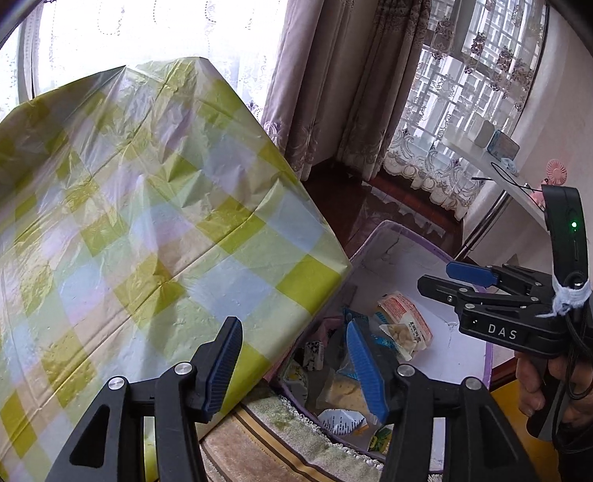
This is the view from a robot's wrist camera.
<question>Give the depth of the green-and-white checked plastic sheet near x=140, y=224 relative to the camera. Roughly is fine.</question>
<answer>around 23 cm</answer>
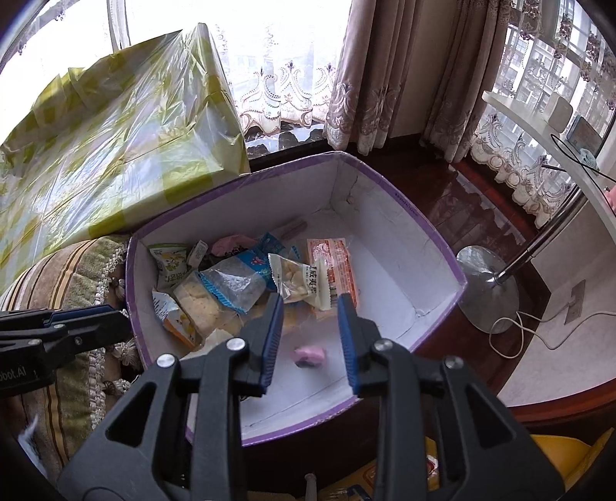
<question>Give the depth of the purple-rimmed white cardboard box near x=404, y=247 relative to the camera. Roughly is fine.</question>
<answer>around 29 cm</answer>
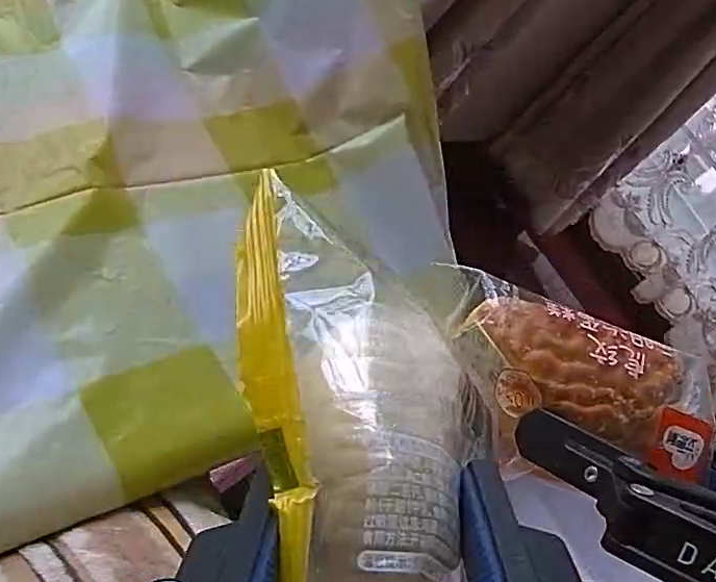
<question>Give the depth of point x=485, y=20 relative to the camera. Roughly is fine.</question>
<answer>around 105 cm</answer>
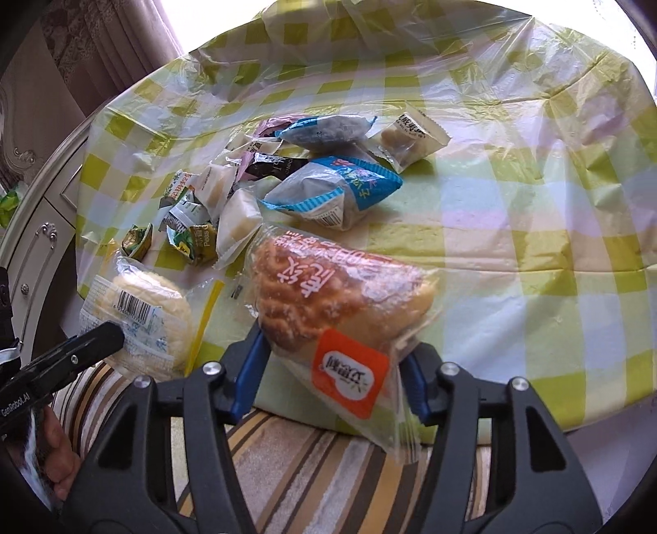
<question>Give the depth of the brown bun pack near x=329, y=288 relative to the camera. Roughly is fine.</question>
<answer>around 9 cm</answer>
